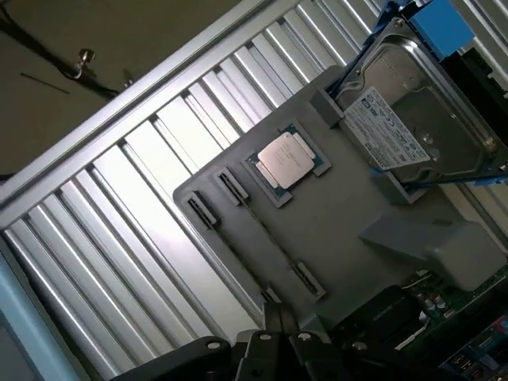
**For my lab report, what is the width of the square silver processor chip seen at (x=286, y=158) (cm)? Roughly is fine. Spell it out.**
five centimetres

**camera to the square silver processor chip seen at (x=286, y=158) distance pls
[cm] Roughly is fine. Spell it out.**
twenty-nine centimetres

